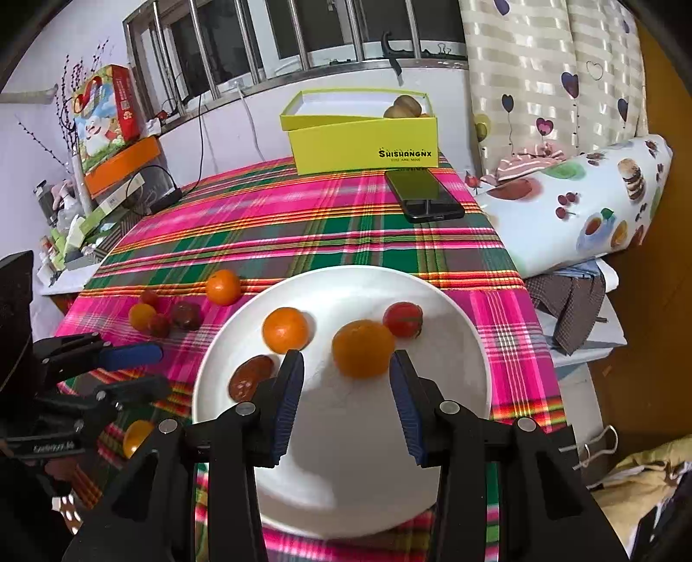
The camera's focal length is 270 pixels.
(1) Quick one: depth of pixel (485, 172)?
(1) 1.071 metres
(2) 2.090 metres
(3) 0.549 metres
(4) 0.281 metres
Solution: 3
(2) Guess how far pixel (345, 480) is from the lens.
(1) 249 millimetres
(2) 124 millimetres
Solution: 2
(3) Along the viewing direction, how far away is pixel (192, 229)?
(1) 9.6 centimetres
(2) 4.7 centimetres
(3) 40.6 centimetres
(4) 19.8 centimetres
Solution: 3
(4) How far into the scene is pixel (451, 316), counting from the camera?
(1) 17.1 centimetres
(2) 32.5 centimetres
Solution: 1
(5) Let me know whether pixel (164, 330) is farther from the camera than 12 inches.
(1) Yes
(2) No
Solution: 2
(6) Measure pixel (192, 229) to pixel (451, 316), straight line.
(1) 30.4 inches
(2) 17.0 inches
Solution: 2
